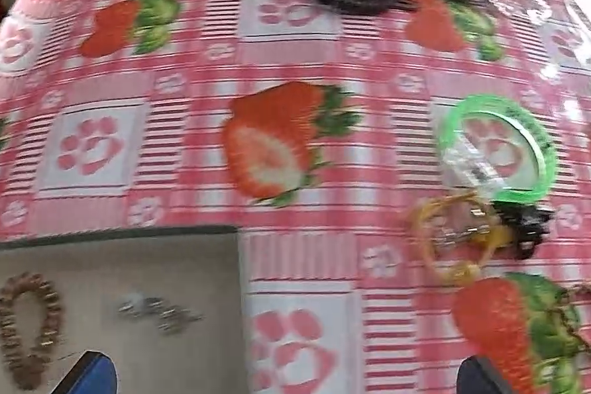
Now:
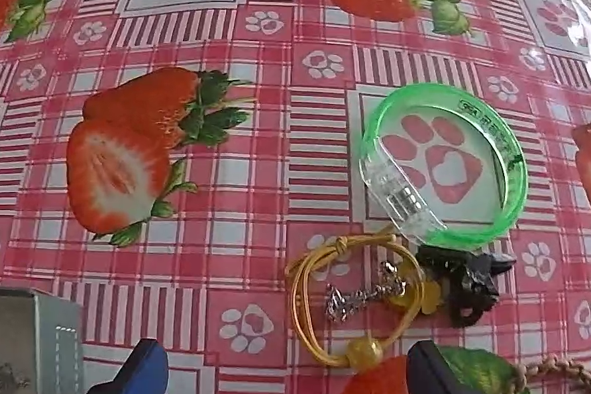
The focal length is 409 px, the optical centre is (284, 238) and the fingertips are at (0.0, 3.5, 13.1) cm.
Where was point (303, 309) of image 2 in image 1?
[424, 244]
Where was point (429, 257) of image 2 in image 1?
[499, 210]
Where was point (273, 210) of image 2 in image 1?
[389, 181]
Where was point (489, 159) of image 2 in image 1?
[527, 148]
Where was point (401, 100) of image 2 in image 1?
[467, 108]
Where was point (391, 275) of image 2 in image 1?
[476, 221]
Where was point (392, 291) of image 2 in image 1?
[480, 231]
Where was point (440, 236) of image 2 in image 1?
[505, 195]
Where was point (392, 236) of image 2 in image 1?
[475, 195]
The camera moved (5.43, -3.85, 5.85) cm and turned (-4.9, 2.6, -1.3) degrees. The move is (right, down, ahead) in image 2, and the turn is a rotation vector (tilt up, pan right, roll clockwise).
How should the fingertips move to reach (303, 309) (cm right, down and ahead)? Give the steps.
In image 1: (424, 244)
Lens distortion: small
Without the rotation = (424, 244) rotated by (4.9, -2.6, 1.3) degrees = (404, 212)
Disparity in x = 404 - 303 = 101 px
Pixels from centre = 404 - 284 = 120 px
Depth = (focal length * move right - pixels from centre * move ahead) / disparity = (409 * 5.43 - 120 * 5.85) / 101 = (2220.87 - 702) / 101 = 1518.87 / 101 = 15.0 cm
Right of the camera = (x - centre x) * depth / focal length = (303 - 284) * 15.0 / 409 = 0.7 cm
Down from the camera = (y - centre y) * depth / focal length = (309 - 238) * 15.0 / 409 = 2.6 cm
From the fingertips = (right, down, depth) - fingertips = (0.7, 2.6, 15.0) - (0.0, 3.5, 13.1) = (0.7, -0.9, 1.9) cm
Between the fingers? no
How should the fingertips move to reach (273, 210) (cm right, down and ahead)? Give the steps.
In image 1: (389, 181)
Lens distortion: small
Without the rotation = (389, 181) rotated by (4.9, -2.6, 1.3) degrees = (373, 148)
Disparity in x = 373 - 273 = 100 px
Pixels from centre = 373 - 284 = 89 px
Depth = (focal length * move right - pixels from centre * move ahead) / disparity = (409 * 5.43 - 89 * 5.85) / 100 = (2220.87 - 520.65) / 100 = 1700.22 / 100 = 17.0 cm
Right of the camera = (x - centre x) * depth / focal length = (273 - 284) * 17.0 / 409 = -0.5 cm
Down from the camera = (y - centre y) * depth / focal length = (210 - 238) * 17.0 / 409 = -1.2 cm
From the fingertips = (right, down, depth) - fingertips = (-0.5, -1.2, 17.0) - (0.0, 3.5, 13.1) = (-0.5, -4.7, 3.9) cm
Between the fingers? no
